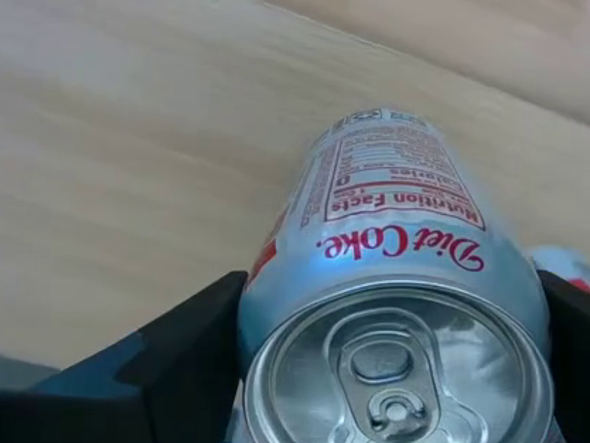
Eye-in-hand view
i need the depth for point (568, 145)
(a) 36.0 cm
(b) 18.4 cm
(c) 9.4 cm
(b) 18.4 cm
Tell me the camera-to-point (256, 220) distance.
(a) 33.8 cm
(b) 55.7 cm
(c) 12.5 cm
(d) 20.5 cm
(d) 20.5 cm
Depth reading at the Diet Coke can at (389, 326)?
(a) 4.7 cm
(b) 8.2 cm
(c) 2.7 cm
(b) 8.2 cm
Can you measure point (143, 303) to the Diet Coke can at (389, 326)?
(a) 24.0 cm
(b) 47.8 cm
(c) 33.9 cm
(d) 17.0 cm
(d) 17.0 cm
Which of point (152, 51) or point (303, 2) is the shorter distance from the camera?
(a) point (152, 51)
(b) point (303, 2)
(a) point (152, 51)
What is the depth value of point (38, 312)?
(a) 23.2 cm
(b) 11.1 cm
(a) 23.2 cm
